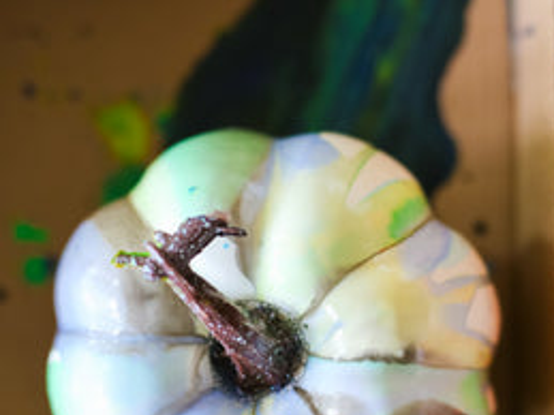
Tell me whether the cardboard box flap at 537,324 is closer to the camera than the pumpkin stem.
no
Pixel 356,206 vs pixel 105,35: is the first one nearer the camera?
yes
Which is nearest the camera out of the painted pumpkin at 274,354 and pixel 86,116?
the painted pumpkin at 274,354
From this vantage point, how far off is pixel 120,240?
41.4 centimeters
